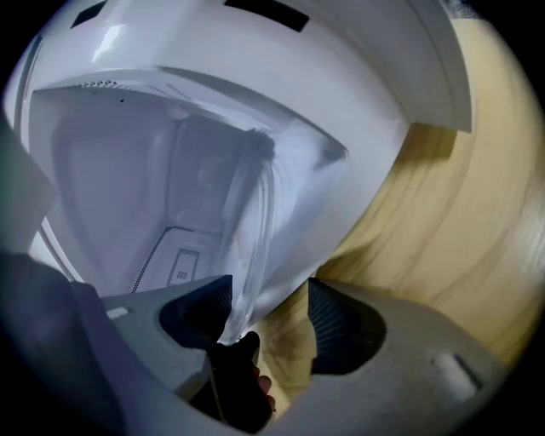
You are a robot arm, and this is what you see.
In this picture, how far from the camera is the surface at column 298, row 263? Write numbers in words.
eight centimetres
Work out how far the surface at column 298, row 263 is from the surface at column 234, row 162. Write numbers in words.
twenty-seven centimetres
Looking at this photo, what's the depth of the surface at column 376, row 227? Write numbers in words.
seven centimetres
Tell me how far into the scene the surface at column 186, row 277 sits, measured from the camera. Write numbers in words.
twenty-five centimetres
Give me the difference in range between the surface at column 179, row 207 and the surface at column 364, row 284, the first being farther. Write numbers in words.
twenty-three centimetres
